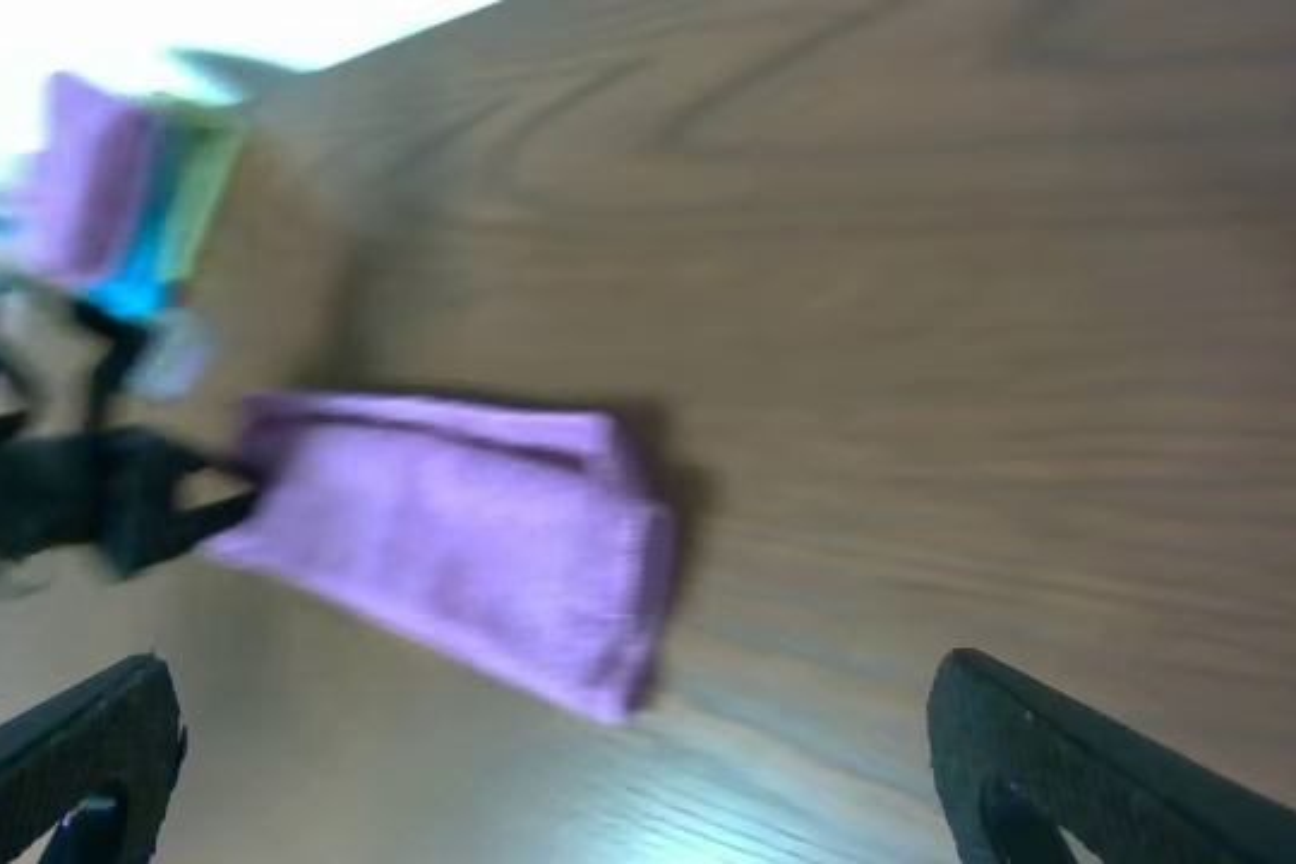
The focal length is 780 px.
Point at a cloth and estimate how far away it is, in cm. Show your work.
Pixel: (462, 517)
Endpoints: (407, 634), (502, 409)
Span in pixels = √((502 − 407)² + (634 − 409)²) = 244 px
Physical span ≈ 11.3 cm
Distance from the camera = focal length × physical span ÷ span in pixels = 780 × 11.3 ÷ 244 = 36.1 cm
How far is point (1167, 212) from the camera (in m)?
0.211
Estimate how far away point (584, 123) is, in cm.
36.5
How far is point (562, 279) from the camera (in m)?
0.354
